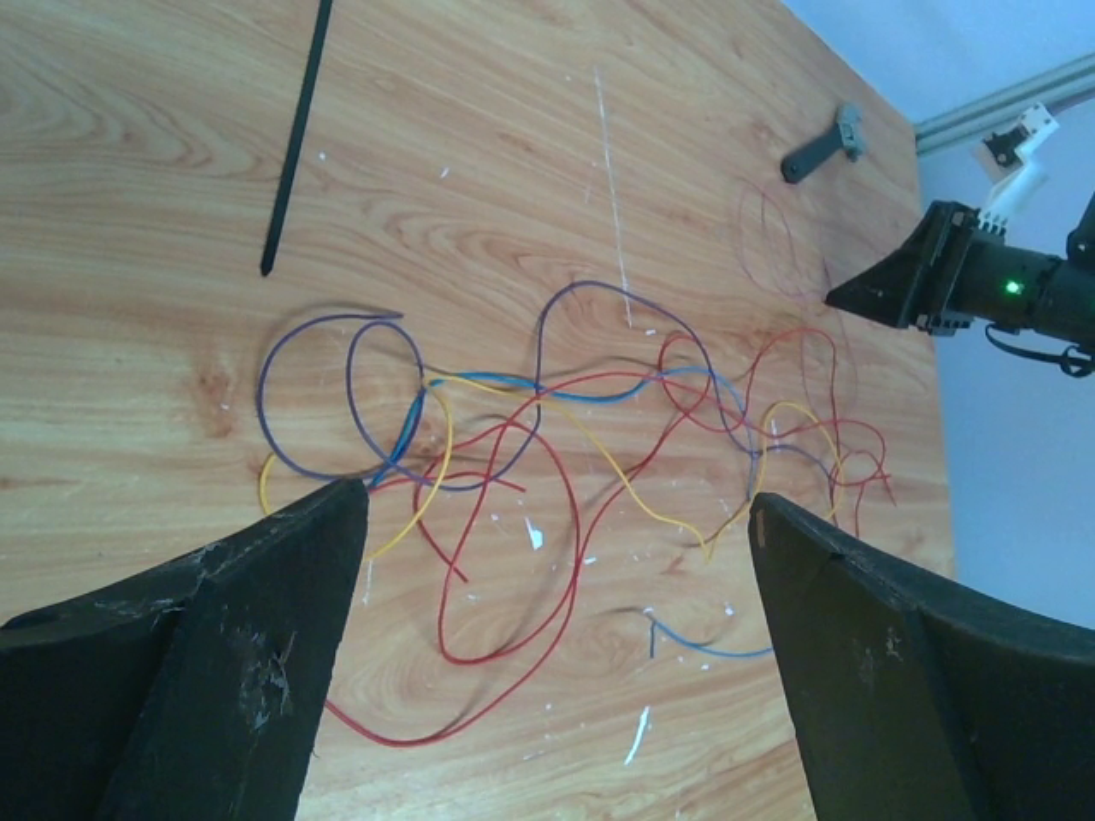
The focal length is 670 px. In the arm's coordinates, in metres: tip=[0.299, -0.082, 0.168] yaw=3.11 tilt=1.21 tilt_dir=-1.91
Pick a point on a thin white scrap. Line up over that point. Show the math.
Thin white scrap: pixel (644, 717)
Spot straight below the gripper: (304, 524)
Error right in the picture ≈ 0.212 m
Error up in the picture ≈ -0.097 m
Picture right, in the arm's axes = (cos(yaw), sin(yaw)) = (cos(3.11), sin(3.11)) = (-1.000, 0.032)
Picture up, in the arm's axes = (-sin(yaw), cos(yaw)) = (-0.032, -1.000)
Move = error right · picture right + error up · picture up = 0.212 · (-1.000, 0.032) + (-0.097) · (-0.032, -1.000) = (-0.209, 0.104) m
New position = tip + move = (0.299, -0.082) + (-0.209, 0.104) = (0.090, 0.022) m
Length of the move = √((-0.209)² + 0.104²) = 0.233 m
Lined up to begin with (within 0.02 m)? 0.233 ≥ 0.02, so no
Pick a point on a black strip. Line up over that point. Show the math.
Black strip: pixel (295, 146)
Spot straight below the gripper: (304, 524)
Error right in the picture ≈ -0.025 m
Error up in the picture ≈ 0.158 m
Picture right, in the arm's axes = (cos(yaw), sin(yaw)) = (cos(3.11), sin(3.11)) = (-1.000, 0.032)
Picture up, in the arm's axes = (-sin(yaw), cos(yaw)) = (-0.032, -1.000)
Move = error right · picture right + error up · picture up = -0.025 · (-1.000, 0.032) + 0.158 · (-0.032, -1.000) = (0.020, -0.159) m
New position = tip + move = (0.299, -0.082) + (0.020, -0.159) = (0.319, -0.241) m
Length of the move = √(0.020² + (-0.159)²) = 0.160 m
Lined up to begin with (within 0.02 m)? 0.160 ≥ 0.02, so no
